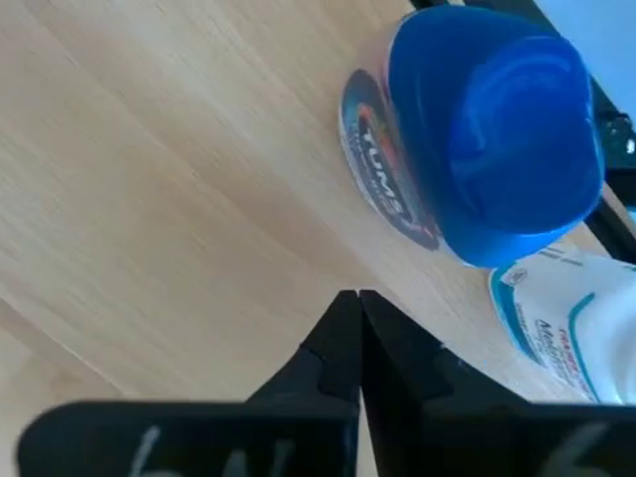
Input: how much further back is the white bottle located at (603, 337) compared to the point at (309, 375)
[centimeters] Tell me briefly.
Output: Estimated 7.5 cm.
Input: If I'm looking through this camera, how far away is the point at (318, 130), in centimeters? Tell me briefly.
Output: Somewhere near 15.5 cm.
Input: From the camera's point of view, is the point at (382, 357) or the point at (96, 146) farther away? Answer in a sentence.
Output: The point at (96, 146) sits farther back.
